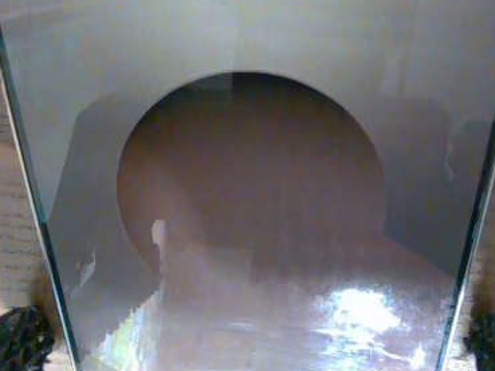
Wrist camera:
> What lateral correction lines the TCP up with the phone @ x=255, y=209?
Left: 0.2 centimetres
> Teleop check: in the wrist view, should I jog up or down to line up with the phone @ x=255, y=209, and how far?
Up: 3.1 centimetres
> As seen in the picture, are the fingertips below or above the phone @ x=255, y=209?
Below
